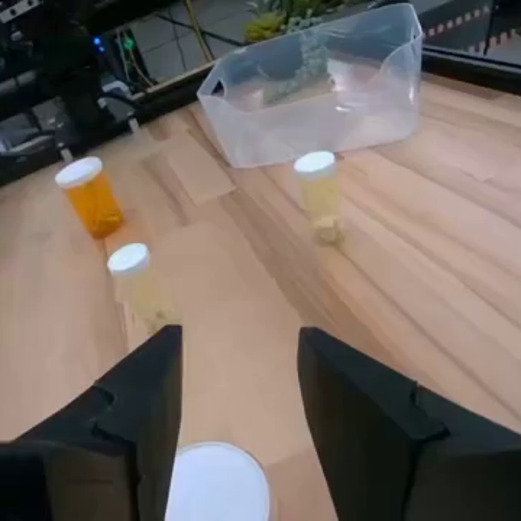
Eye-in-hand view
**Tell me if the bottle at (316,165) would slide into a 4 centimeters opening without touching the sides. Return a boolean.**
true

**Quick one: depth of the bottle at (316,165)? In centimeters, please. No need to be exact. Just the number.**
30

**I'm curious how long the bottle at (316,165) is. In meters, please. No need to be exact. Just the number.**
0.07

